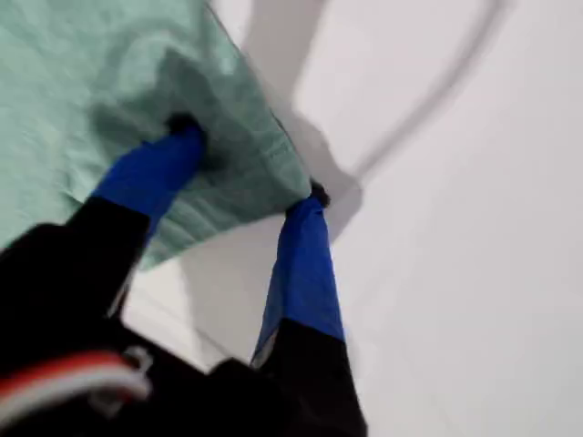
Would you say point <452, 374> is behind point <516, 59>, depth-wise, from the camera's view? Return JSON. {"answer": true}
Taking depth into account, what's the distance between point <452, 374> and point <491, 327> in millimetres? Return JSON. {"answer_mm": 36}
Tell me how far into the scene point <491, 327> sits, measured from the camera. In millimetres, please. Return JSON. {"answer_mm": 195}
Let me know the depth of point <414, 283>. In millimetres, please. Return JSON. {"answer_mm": 193}
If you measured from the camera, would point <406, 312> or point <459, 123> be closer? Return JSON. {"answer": "point <459, 123>"}
